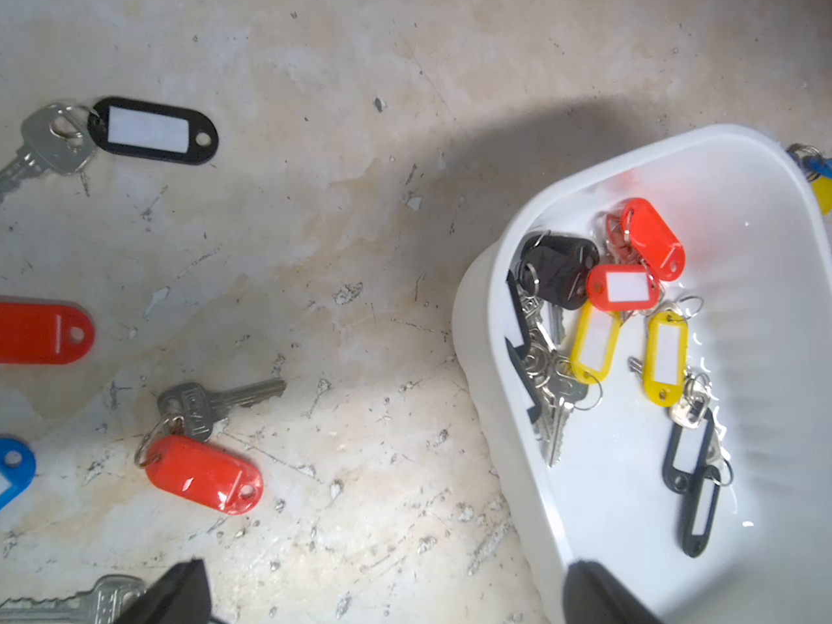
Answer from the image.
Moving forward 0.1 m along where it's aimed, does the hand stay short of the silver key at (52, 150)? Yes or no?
yes
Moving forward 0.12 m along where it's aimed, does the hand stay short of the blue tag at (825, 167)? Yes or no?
yes
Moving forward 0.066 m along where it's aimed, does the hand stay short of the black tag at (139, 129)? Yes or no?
yes
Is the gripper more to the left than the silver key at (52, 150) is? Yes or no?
no
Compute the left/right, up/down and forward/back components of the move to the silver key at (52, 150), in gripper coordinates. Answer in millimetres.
left: 139, up: 71 and forward: 124
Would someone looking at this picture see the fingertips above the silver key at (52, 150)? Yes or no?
no
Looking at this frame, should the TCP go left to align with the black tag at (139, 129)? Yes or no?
yes
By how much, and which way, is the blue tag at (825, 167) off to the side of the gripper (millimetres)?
right: 267
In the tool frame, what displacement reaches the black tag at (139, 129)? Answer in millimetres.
left: 108, up: 77 and forward: 135
